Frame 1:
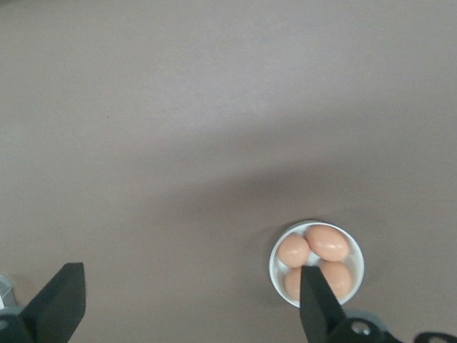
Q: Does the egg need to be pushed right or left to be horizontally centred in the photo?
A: left
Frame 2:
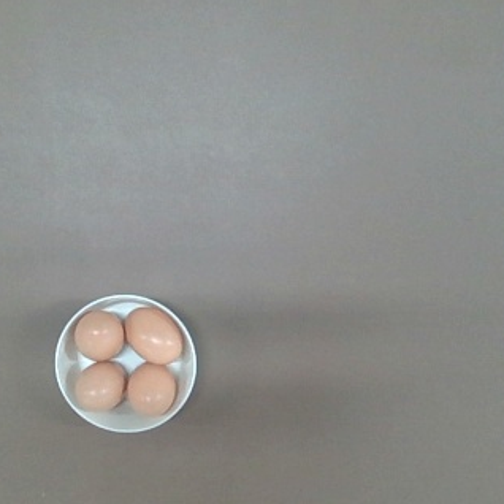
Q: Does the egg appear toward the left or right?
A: left
